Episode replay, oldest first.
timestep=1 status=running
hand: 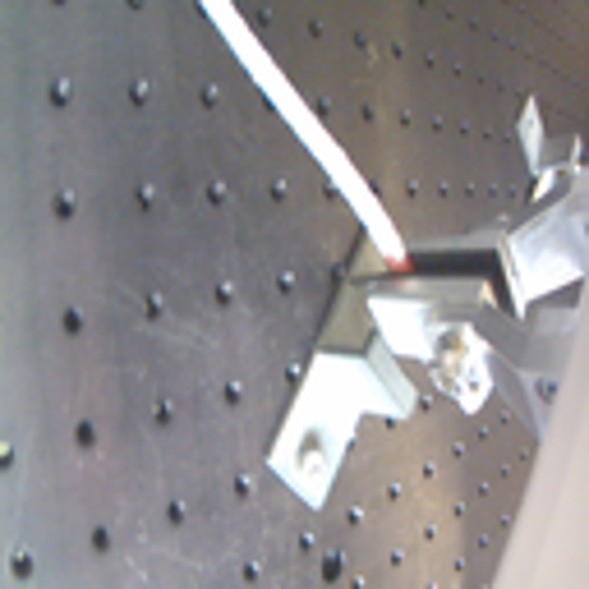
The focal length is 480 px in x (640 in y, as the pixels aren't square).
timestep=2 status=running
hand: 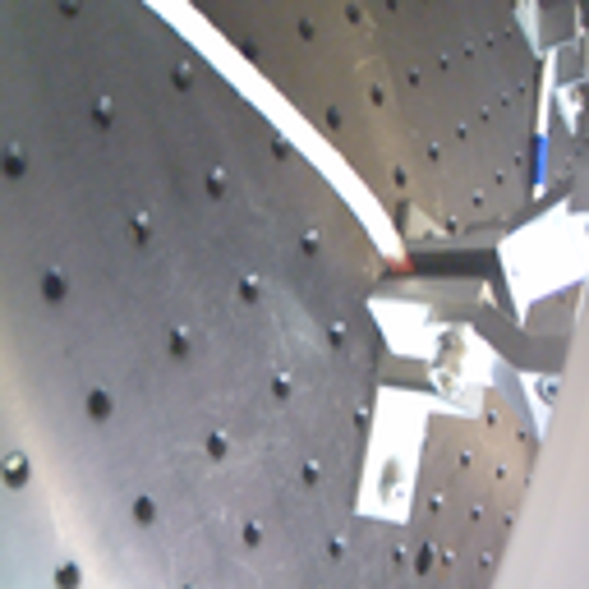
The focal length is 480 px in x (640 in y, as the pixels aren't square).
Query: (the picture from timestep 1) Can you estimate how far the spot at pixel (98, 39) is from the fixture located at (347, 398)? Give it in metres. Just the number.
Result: 0.130
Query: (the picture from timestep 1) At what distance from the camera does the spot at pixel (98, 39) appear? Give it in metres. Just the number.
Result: 0.133
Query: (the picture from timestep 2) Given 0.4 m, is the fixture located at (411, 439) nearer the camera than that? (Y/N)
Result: Y
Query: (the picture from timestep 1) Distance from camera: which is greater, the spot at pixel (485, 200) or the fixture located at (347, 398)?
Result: spot at pixel (485, 200)
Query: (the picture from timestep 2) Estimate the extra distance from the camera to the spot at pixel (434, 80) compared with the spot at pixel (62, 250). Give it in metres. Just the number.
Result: 0.088
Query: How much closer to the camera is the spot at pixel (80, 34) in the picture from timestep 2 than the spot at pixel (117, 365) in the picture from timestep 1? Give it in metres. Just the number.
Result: 0.024
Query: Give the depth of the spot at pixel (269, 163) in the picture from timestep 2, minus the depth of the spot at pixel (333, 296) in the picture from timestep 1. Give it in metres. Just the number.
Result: -0.040
